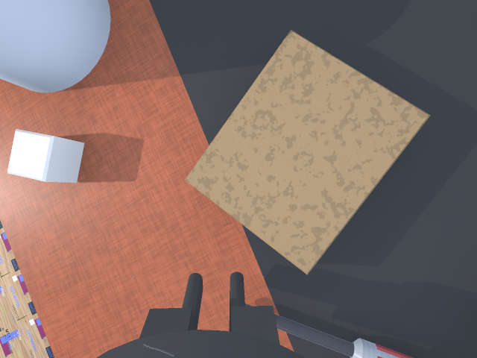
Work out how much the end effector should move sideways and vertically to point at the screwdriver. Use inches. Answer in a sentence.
Depth aside, aligning with the screwdriver needs a move of 2.4 inches to the right and 1.1 inches down.
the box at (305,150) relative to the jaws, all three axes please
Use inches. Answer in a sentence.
I can touch the box at (305,150) with my fingertips by moving 1.7 inches to the right, 2.6 inches up and 0.5 inches forward.
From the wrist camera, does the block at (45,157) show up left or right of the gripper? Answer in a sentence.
In the photo, the block at (45,157) is found to the left of the gripper.
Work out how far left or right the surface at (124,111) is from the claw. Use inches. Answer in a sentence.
Centering the tool tip on the surface at (124,111) calls for a sideways translation of 2.4 inches to the left.
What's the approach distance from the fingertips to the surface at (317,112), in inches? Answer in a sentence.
Along the tool axis, the surface at (317,112) sits beyond the tool tip by 0.7 inches.
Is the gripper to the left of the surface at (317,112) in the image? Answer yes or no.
yes
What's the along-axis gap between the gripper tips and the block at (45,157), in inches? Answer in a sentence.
The gripper's remaining advance to be level with the block at (45,157) is 1.4 inches.
